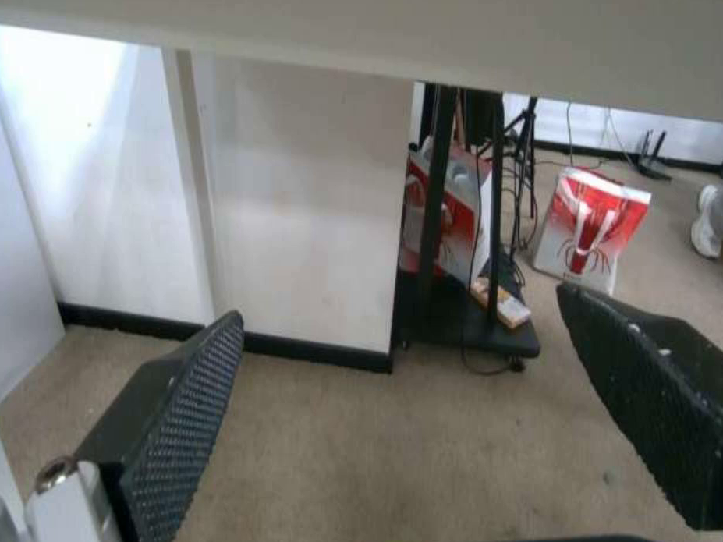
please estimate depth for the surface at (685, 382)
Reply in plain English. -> The distance between the lens and the surface at (685, 382) is 7.2 centimetres.
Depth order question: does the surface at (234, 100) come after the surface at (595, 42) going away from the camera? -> yes
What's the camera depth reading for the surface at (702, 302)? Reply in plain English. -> Judging by eye, the surface at (702, 302) is 143.7 centimetres from the camera.
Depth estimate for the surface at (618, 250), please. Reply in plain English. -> From where the picture was taken, the surface at (618, 250) is about 131.9 centimetres away.
